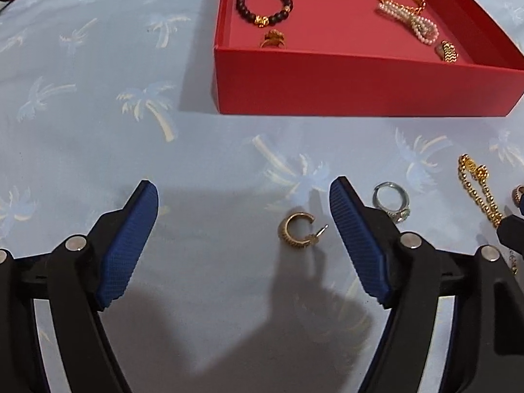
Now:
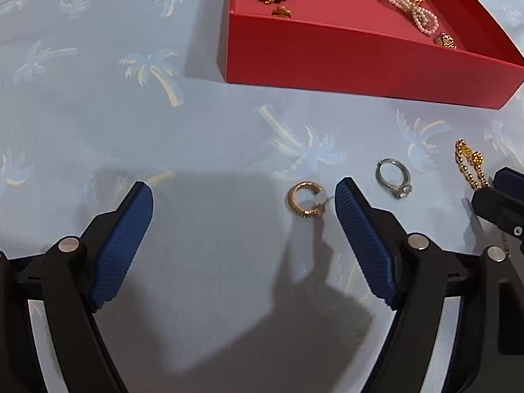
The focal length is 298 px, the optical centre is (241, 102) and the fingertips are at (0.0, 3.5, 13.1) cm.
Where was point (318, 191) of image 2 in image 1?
[311, 221]
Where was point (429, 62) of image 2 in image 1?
[429, 77]
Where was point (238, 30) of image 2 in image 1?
[227, 62]
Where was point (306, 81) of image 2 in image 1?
[301, 107]
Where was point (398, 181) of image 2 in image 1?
[396, 205]
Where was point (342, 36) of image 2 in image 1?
[336, 59]
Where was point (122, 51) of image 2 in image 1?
[119, 86]
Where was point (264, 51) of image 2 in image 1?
[254, 82]
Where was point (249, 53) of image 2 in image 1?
[242, 83]
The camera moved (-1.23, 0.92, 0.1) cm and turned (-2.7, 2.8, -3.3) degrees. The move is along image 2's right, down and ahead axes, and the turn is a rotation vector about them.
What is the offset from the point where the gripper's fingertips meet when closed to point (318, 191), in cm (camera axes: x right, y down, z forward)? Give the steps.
Same point in image 1: (311, 221)
Lens distortion: noticeable, but triangulation still works here
Corrected for the turn = (311, 221) rotated by (2.7, -2.8, 3.3) degrees = (288, 207)
Parallax in x = 288 - 318 = -30 px
Pixels from centre = 288 - 241 = 47 px
Depth = (focal length · move right - pixels from centre · move ahead) / parallax = (298 · (-1.23) - 47 · 0.1) / (-30) = (-366.54 - 4.7) / (-30) = -371.24 / (-30) = 12.4 cm
Right of the camera ≈ 3.4 cm
Down from the camera ≈ 3.9 cm
Offset = (right, down, depth) - fingertips = (3.4, 3.9, 12.4) - (0.0, 3.5, 13.1) = (3.4, 0.4, -0.7) cm
Between the fingers? maybe
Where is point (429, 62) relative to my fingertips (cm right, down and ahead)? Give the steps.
Same point in image 1: (429, 77)
Lens distortion: too large to triangulate
Depth by eye ≈ 15.3 cm
Right of the camera ≈ 11.4 cm
Down from the camera ≈ -2.4 cm
Offset = (right, down, depth) - fingertips = (11.4, -2.4, 15.3) - (0.0, 3.5, 13.1) = (11.4, -5.9, 2.2) cm
Between the fingers? no
